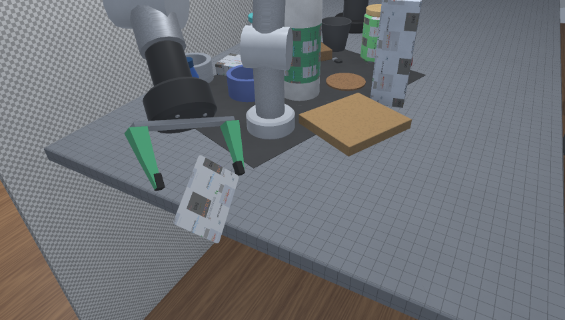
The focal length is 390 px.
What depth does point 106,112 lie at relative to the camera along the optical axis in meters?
1.080

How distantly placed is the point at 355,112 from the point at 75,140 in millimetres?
533

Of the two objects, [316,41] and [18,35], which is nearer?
[316,41]

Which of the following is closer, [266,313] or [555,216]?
[555,216]

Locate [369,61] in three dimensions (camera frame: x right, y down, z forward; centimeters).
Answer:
(22.3, -25.2, 100.4)

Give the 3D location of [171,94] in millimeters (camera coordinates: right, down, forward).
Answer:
(-115, -68, 407)

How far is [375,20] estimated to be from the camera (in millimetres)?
941

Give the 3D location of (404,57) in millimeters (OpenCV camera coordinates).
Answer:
(233, -197, 749)

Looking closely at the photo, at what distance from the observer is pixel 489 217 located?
54.7cm

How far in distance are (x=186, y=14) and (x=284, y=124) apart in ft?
0.896

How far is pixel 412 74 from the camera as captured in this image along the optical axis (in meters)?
0.945

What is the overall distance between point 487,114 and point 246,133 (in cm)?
48.1

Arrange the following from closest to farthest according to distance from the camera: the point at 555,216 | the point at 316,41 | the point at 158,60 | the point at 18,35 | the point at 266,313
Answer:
1. the point at 158,60
2. the point at 555,216
3. the point at 316,41
4. the point at 18,35
5. the point at 266,313

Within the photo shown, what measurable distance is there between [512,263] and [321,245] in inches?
9.21

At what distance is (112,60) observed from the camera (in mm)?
1051

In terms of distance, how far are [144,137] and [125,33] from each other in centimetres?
79.5

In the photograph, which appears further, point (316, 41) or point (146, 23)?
point (316, 41)

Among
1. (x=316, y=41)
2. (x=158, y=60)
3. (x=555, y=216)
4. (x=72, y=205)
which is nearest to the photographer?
(x=158, y=60)

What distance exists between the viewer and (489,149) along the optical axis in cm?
68.2

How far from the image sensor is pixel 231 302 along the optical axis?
153.1 centimetres

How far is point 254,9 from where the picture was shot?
63.4 centimetres

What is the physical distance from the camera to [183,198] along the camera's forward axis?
0.406 m

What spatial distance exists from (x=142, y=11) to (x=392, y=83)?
1.680ft
